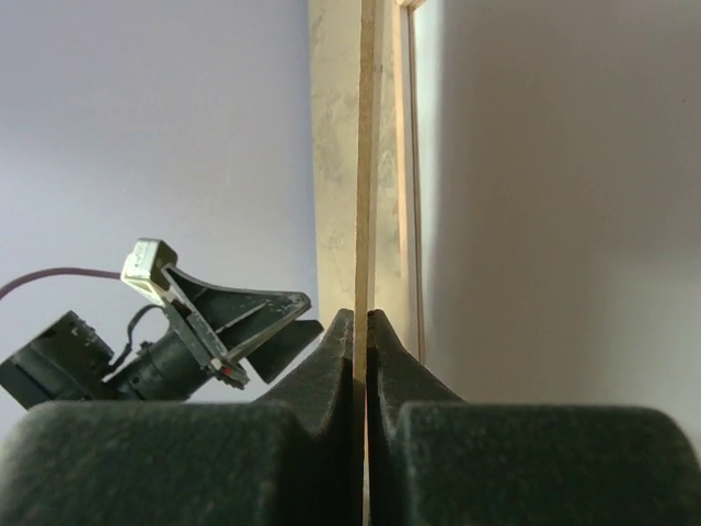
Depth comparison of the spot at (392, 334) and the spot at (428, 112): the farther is the spot at (428, 112).
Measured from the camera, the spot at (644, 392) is 22.9 cm away.
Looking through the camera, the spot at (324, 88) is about 65.0 cm away.
